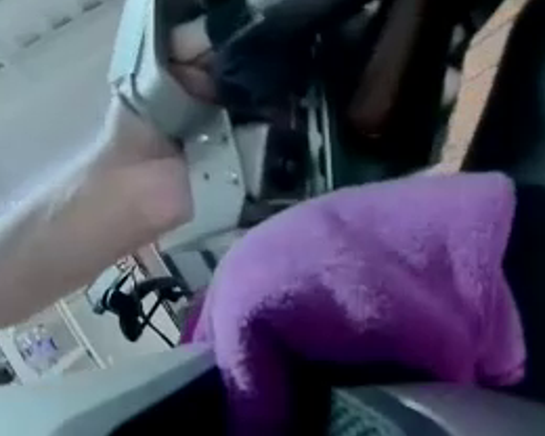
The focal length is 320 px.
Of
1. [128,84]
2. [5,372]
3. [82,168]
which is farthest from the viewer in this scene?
[5,372]

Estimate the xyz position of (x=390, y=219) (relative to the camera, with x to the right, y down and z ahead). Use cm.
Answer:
(3.7, 0.1, 9.7)

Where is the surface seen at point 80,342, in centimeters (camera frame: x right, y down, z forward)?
(-113.0, 77.2, 167.7)

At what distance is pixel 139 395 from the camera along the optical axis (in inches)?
2.71

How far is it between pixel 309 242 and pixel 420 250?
0.035m

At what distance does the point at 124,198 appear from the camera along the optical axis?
0.464ft

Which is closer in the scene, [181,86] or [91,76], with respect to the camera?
[181,86]

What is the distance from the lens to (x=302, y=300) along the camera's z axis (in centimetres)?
9.3

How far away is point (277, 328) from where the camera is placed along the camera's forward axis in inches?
3.73

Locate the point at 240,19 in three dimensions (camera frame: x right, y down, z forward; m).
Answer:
(-0.011, -0.066, 0.093)

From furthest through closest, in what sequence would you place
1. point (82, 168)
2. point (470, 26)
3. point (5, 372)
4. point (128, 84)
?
1. point (5, 372)
2. point (82, 168)
3. point (128, 84)
4. point (470, 26)

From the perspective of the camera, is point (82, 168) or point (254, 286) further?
point (82, 168)

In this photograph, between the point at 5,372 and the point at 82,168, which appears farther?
the point at 5,372

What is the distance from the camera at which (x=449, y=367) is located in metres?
0.093

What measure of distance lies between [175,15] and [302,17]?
5.9cm

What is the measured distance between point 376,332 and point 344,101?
3.00 inches

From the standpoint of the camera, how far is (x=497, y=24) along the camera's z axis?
1.620ft

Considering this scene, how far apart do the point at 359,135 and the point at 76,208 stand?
0.136m

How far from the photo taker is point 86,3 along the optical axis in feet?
5.164

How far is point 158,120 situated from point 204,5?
0.160ft

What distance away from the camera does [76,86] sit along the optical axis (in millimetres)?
1736

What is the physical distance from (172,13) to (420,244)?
125 millimetres

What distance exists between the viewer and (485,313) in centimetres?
9.5
